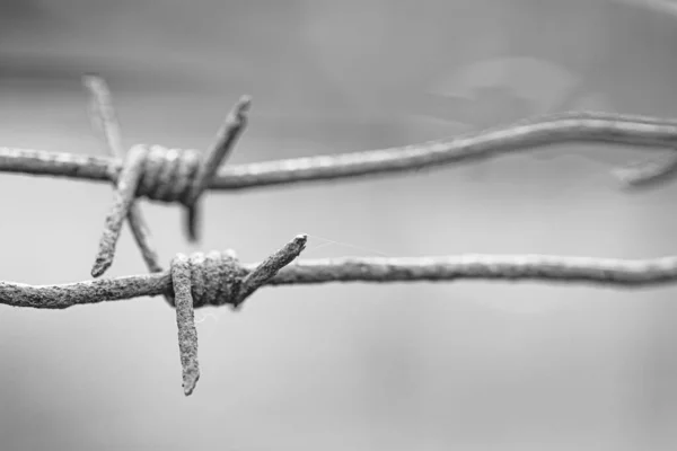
1. Next, the distance between the twisted wire knot at [166, 184] and the out-of-focus branch-like wire at [116, 150]. [cm]
Straight line: 0.9 cm.
2. Give the true size of the twisted wire knot at [166, 184] along its longest axis. [cm]
2.5 cm end to end.
3. What's the range from the camera to the out-of-focus branch-like wire at [116, 150]? [cm]
It's about 10.5 cm away.
4. Next: overall length of the out-of-focus branch-like wire at [116, 150]. [cm]
It's 2.4 cm long.
5. Depth of the twisted wire knot at [166, 184] from the viewer? [cm]
10.1 cm.
